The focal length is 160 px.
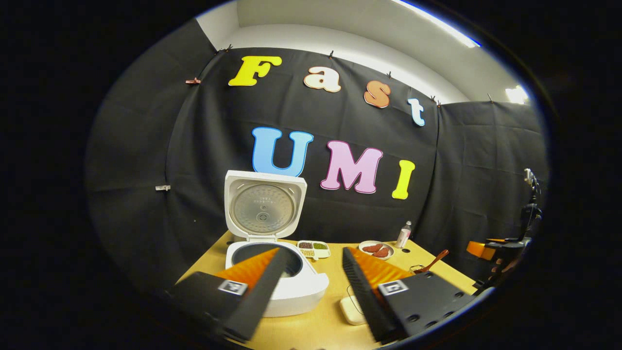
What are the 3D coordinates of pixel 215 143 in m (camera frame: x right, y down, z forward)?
(-0.546, -0.216, 0.706)

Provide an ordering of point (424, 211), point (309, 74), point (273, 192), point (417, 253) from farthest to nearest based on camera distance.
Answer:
point (424, 211), point (309, 74), point (417, 253), point (273, 192)

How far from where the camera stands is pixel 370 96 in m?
0.823

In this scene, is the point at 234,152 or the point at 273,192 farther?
the point at 234,152

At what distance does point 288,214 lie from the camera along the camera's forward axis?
494mm

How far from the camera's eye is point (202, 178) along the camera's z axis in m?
0.699

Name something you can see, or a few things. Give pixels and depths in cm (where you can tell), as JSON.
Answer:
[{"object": "spoon", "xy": [437, 259]}, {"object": "white rice cooker", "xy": [291, 291], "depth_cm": 22.3}]

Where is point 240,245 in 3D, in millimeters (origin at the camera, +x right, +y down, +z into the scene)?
(-233, 240, 404)

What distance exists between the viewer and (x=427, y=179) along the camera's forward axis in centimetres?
89.4

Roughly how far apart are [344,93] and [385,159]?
53.2 cm

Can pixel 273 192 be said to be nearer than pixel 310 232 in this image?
Yes

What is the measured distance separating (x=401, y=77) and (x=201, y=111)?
4.771ft

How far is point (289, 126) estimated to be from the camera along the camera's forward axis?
78.4 centimetres

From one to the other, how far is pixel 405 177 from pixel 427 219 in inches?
15.88

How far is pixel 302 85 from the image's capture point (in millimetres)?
776

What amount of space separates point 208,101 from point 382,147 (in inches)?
44.23

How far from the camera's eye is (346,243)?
0.811 meters

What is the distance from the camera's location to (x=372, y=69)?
807mm
